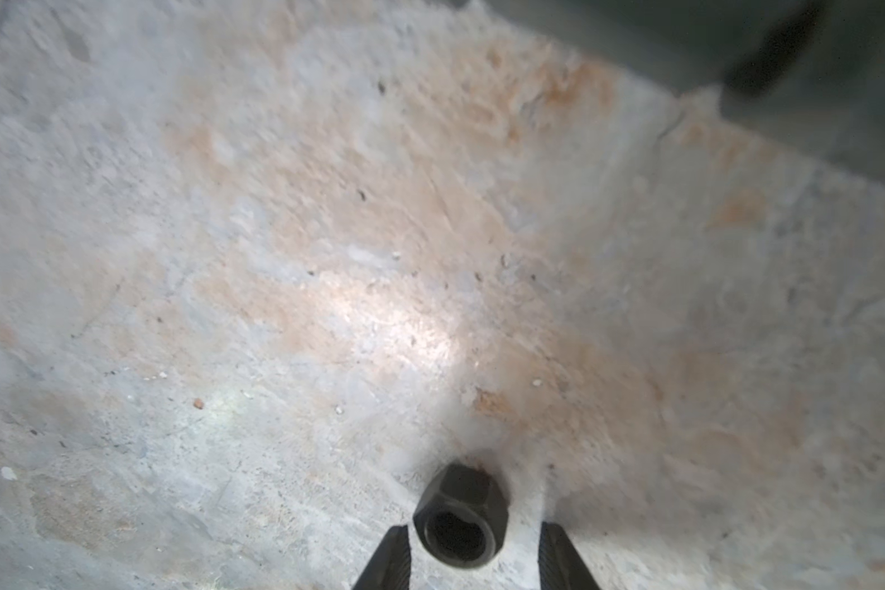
**Question:** Does the black nut at (460, 514) measure less than 50 mm from side to side?
A: No
B: Yes
**Answer:** B

**Question:** please estimate depth for the black nut at (460, 514)
A: 90 mm
B: 157 mm
C: 30 mm
D: 52 mm
**Answer:** A

